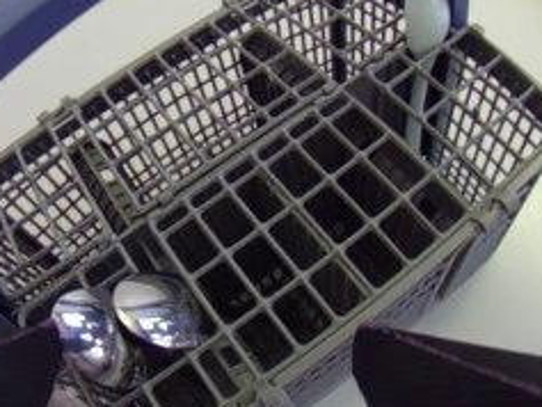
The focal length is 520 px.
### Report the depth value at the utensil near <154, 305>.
That's 0.159m.

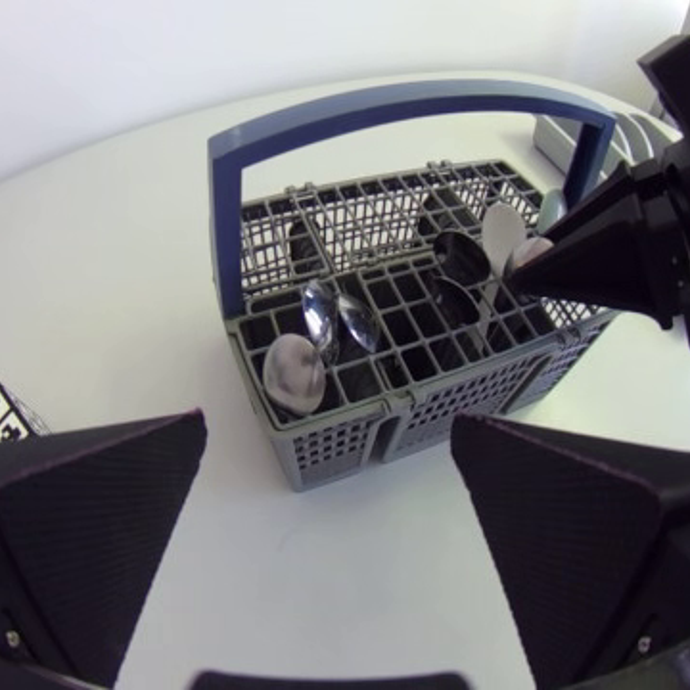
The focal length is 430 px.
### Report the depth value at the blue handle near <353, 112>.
That's 0.138m.

